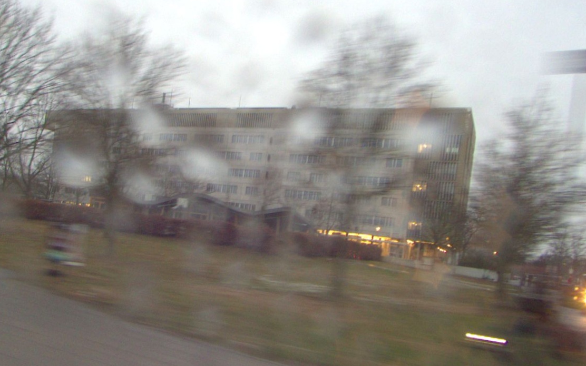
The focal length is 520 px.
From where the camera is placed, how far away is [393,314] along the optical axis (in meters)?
15.0

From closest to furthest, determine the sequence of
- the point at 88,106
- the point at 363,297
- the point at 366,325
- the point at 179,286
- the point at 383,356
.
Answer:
1. the point at 383,356
2. the point at 88,106
3. the point at 366,325
4. the point at 179,286
5. the point at 363,297

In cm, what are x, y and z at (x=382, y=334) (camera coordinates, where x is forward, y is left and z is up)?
(1072, -181, -297)

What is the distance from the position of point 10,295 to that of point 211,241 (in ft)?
112

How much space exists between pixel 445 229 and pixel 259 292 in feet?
195

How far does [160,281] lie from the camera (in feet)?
45.0

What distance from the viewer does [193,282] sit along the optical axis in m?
15.6

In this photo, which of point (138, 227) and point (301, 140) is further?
point (138, 227)

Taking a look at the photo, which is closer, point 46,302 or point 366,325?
point 46,302

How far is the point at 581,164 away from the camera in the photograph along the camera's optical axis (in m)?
23.7

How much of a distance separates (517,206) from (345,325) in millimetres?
15223

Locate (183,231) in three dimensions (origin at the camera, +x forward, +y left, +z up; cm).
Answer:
(4274, 917, -391)

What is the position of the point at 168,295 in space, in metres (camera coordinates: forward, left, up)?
(10.52, 2.61, -2.25)

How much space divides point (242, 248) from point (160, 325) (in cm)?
3325

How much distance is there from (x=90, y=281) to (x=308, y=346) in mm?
5486

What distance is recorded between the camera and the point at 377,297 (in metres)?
21.7

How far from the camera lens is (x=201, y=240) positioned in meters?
42.0

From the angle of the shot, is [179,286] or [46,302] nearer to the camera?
[46,302]

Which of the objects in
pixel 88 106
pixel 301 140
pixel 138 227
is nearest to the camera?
pixel 88 106

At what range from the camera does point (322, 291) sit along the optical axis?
2046cm

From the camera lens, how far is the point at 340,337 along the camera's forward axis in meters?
9.22

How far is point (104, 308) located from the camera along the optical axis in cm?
815

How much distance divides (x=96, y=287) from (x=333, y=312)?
20.3 feet
